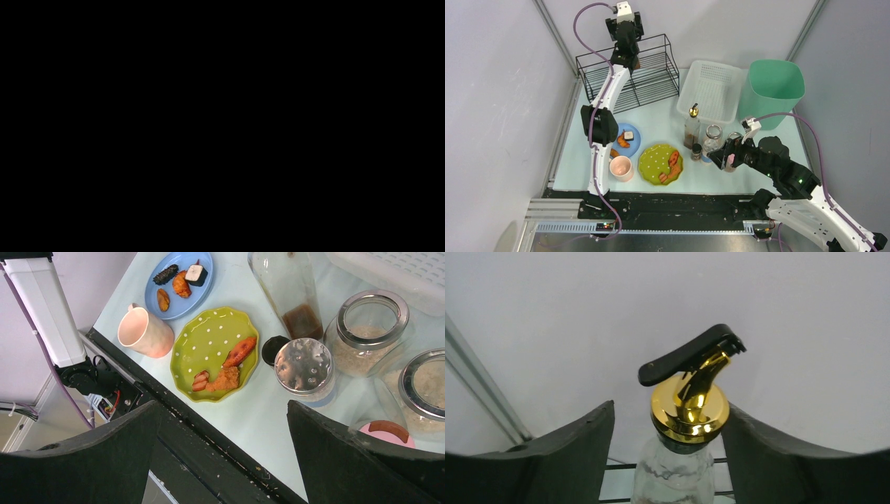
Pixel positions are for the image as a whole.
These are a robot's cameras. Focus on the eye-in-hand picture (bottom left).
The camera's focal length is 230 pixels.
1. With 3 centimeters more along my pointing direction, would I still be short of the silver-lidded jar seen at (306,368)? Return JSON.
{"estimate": true}
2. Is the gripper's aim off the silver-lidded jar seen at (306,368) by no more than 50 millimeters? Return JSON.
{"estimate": false}
